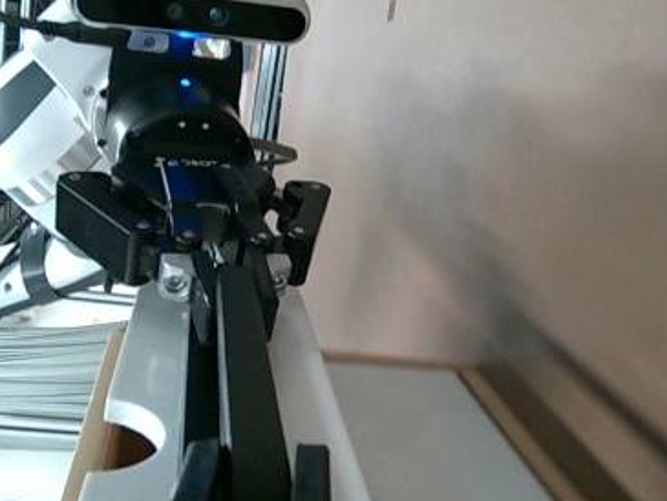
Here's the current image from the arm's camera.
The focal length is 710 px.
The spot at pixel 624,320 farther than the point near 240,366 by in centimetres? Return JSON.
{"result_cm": 9.8}
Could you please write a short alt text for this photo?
A black robotic gripper with a camera mounted above it, beside a plain pale surface.
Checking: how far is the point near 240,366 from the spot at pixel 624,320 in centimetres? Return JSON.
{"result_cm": 16.9}
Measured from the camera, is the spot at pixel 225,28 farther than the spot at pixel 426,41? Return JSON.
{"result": false}
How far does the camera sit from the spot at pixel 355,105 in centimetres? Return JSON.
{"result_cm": 76.2}
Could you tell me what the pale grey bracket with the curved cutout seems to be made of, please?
Metal, by the look of it
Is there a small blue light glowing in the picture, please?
Yes, there is a small blue light glowing.
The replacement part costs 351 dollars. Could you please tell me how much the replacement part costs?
351 dollars
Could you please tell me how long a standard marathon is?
About 42.2 kilometres
